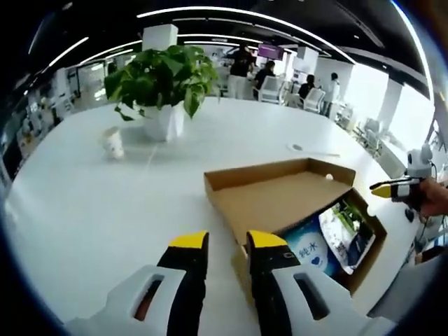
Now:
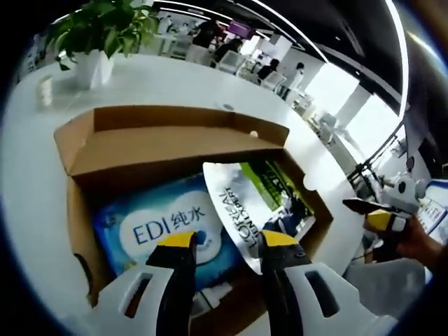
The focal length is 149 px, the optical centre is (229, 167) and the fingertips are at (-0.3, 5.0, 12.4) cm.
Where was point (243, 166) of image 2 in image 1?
[333, 210]
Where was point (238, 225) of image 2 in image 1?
[338, 248]
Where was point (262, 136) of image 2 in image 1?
[336, 178]
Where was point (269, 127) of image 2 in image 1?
[340, 170]
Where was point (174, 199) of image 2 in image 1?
[299, 240]
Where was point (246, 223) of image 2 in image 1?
[341, 247]
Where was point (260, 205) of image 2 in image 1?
[346, 234]
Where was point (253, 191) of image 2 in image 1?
[341, 225]
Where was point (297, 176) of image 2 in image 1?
[363, 207]
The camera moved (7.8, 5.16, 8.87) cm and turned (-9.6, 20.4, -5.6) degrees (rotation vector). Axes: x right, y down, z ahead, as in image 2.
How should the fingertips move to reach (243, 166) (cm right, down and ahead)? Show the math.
In image 1: (333, 210)
Lens distortion: too large to triangulate
Depth by eye ~ 18.7 cm
Right of the camera = (x - centre x) * depth / focal length = (243 - 229) * 18.7 / 149 = 1.8 cm
Down from the camera = (y - centre y) * depth / focal length = (166 - 167) * 18.7 / 149 = -0.1 cm
Offset = (right, down, depth) - fingertips = (1.8, -0.1, 18.7) - (-0.3, 5.0, 12.4) = (2.1, -5.1, 6.3) cm
Would closing now pinch that exact spot? no
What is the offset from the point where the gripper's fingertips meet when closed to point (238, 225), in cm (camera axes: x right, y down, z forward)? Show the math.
In image 1: (338, 248)
Lens distortion: too large to triangulate
Depth by eye ~ 12.9 cm
Right of the camera ~ 0.9 cm
Down from the camera ~ 5.3 cm
Offset = (right, down, depth) - fingertips = (0.9, 5.3, 12.9) - (-0.3, 5.0, 12.4) = (1.2, 0.3, 0.5) cm
Would closing now pinch that exact spot? yes
